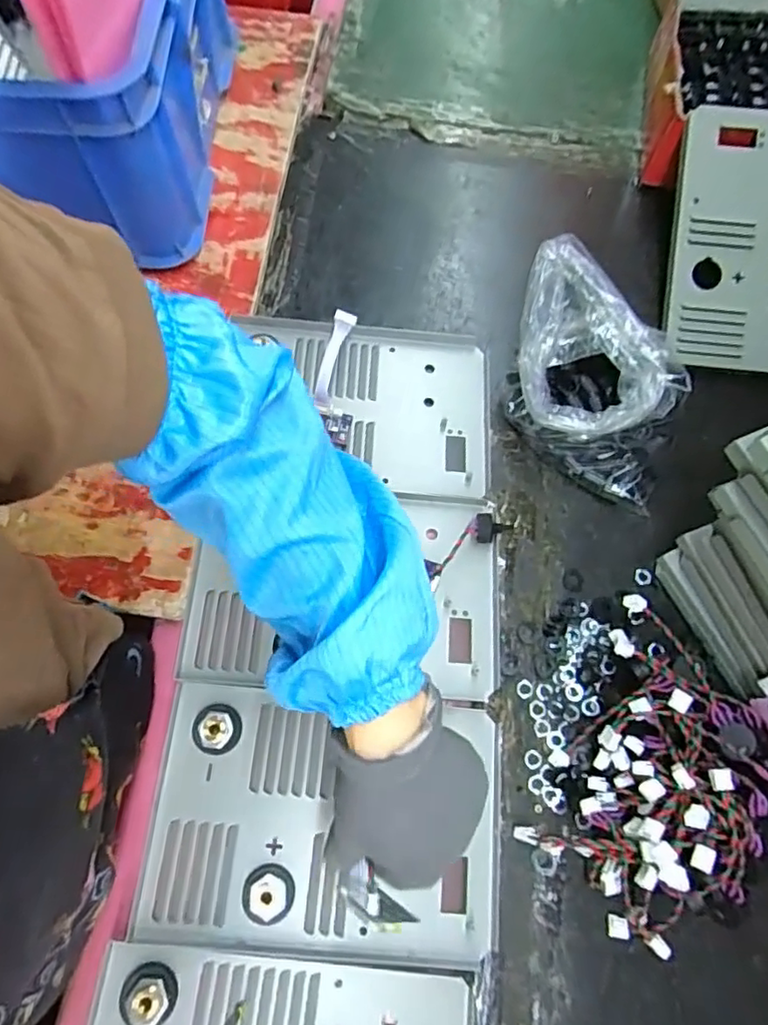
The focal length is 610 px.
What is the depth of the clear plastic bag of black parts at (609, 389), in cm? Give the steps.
Edges: (562, 235), (644, 509)
Actual size: about 27.5 cm
Size in pixels = sqrt((644 - 562)^2 + (509 - 235)^2) = 286 px
Distance = focal length * actual size / size in pixels = 610 * 27.5 / 286 = 58.7 cm
